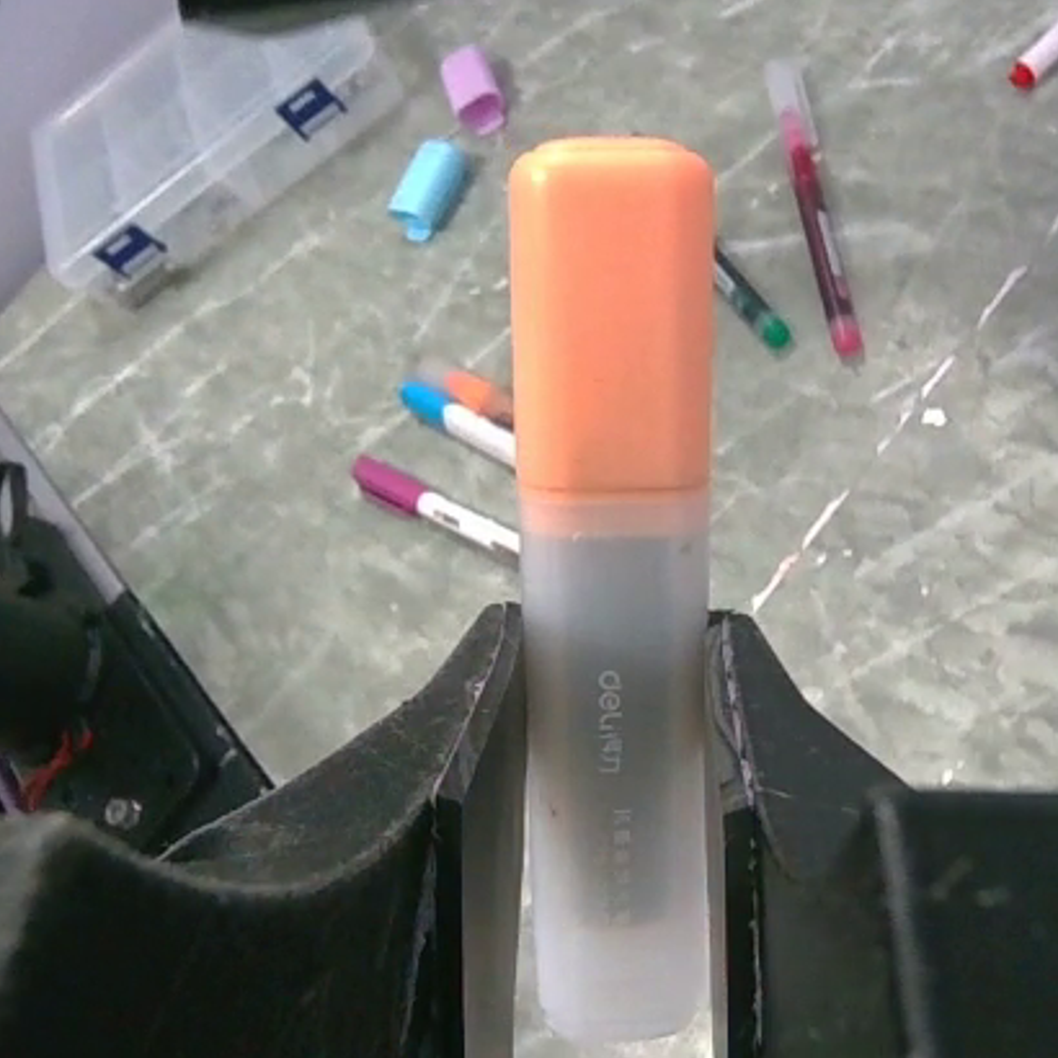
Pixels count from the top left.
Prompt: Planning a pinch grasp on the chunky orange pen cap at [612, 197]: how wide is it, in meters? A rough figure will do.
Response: 0.02 meters

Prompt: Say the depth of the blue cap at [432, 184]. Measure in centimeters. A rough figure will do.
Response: 50 centimeters

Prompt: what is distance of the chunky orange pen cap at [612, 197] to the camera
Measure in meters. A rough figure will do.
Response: 0.12 meters

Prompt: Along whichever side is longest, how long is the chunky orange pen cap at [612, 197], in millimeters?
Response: 40 millimeters

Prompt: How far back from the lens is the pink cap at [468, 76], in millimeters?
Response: 521 millimeters

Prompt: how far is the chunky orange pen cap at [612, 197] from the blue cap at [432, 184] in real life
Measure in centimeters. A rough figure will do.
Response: 41 centimeters

